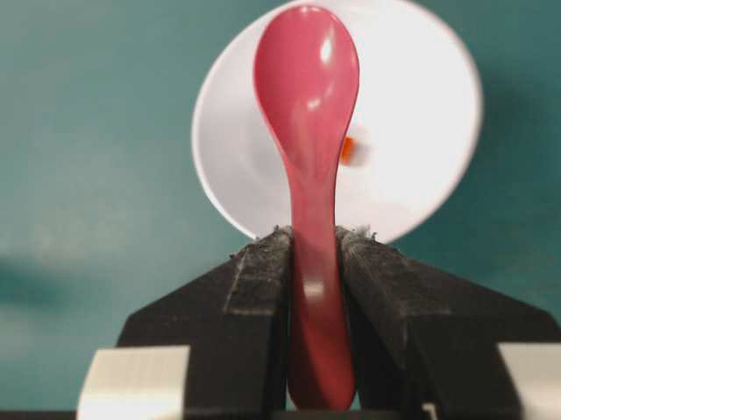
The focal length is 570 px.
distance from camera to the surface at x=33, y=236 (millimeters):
412
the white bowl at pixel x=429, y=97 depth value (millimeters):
320
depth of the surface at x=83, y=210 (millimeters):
407
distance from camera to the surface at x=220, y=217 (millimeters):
377
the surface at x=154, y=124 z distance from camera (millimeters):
410
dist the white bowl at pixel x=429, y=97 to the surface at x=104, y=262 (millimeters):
237
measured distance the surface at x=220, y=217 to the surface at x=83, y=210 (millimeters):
105
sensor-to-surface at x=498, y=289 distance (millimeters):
318
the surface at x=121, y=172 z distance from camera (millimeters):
407
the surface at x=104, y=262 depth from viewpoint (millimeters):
391
